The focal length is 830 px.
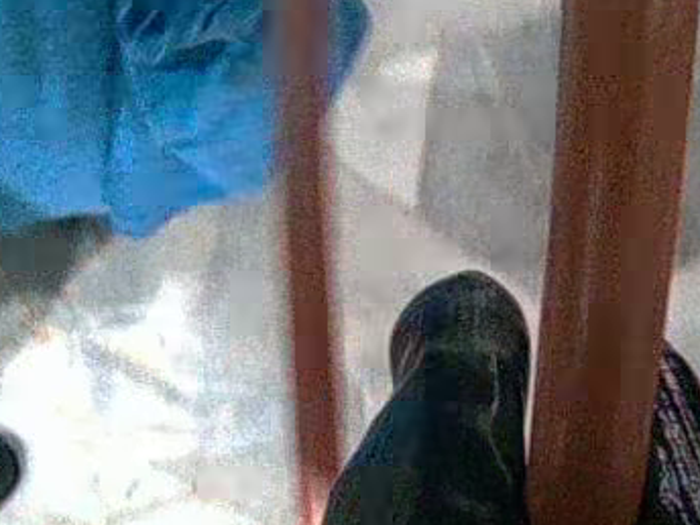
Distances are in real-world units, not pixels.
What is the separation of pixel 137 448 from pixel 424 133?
375 millimetres

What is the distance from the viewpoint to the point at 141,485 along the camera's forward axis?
68.0 cm

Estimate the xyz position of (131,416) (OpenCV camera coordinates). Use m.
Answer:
(-0.173, 0.124, 0.684)

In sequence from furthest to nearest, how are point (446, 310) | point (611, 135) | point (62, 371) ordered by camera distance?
point (62, 371)
point (446, 310)
point (611, 135)

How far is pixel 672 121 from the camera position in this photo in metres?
0.062

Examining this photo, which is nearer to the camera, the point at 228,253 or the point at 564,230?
the point at 564,230

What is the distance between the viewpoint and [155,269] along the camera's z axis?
70.2 centimetres

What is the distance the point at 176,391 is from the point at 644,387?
0.659 metres

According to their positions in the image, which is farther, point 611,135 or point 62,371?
point 62,371

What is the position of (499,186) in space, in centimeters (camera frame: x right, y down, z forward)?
(14.5, -7.3, 79.3)

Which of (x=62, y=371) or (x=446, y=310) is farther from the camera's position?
(x=62, y=371)

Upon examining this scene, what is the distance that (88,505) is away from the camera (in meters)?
0.669

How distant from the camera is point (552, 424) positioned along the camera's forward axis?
66mm

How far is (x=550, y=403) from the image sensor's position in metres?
0.066

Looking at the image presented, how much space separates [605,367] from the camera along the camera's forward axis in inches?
2.51

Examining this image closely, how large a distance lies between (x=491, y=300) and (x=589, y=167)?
30mm

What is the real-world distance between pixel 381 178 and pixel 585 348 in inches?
27.95

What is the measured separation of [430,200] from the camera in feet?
2.552

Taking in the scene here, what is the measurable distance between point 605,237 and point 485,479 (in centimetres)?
2.1

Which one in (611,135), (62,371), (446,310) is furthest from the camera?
(62,371)

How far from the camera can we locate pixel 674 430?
0.222ft

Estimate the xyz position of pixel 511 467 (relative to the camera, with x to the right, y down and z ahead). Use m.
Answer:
(0.013, 0.017, 0.065)
